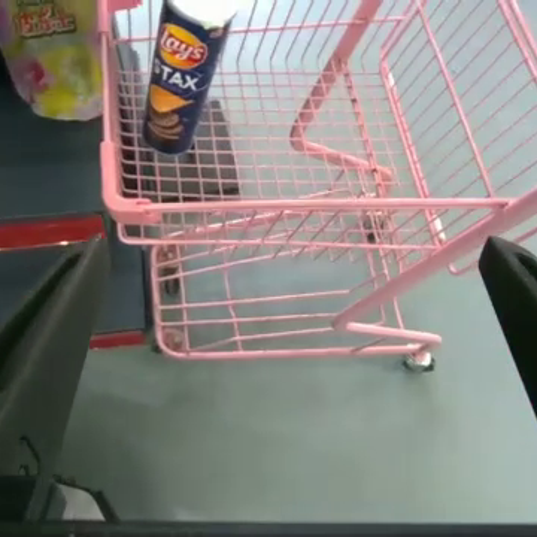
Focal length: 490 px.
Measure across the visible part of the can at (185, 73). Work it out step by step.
Physical size ≈ 6.1 cm
Endpoints: (152, 63), (211, 81)
Apparent size = √((211 - 152)² + (81 - 63)²) = 62 px
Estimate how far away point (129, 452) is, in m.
1.043
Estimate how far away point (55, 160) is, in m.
0.708
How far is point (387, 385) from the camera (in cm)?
113.3
